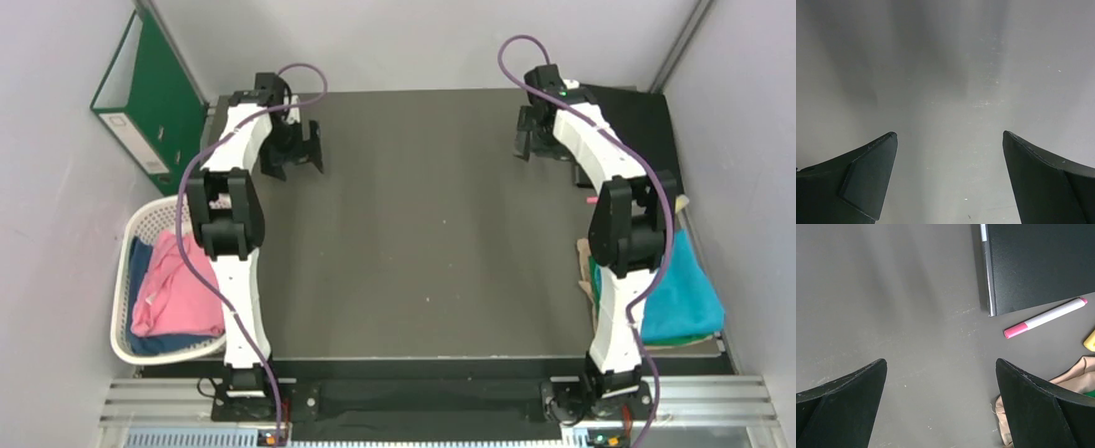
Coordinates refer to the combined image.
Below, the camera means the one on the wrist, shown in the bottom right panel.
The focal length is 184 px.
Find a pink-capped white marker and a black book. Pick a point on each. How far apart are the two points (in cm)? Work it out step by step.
Pink-capped white marker: pixel (1046, 317), depth: about 25.1 cm
Black book: pixel (1039, 266), depth: about 21.5 cm
Difference in the image plane: about 6.4 cm
Depth difference = 25.1 - 21.5 = 3.6 cm
Distance = sqrt(difference in the image plane^2 + depth difference^2) = sqrt(6.4^2 + 3.6^2) = 7.3 cm
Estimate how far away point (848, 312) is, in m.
0.21
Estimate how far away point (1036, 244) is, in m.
0.21
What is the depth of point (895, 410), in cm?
26.6
